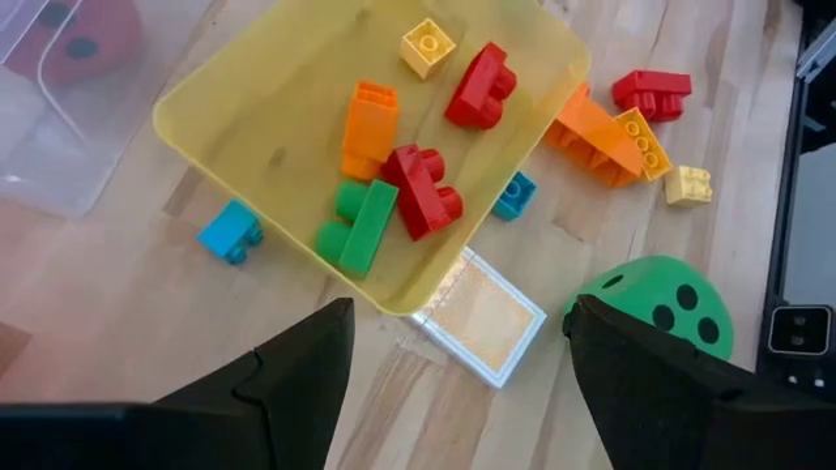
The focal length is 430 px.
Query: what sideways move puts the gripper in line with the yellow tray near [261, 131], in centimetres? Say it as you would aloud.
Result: thirteen centimetres to the left
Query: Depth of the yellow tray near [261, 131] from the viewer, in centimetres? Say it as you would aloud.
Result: thirty-one centimetres
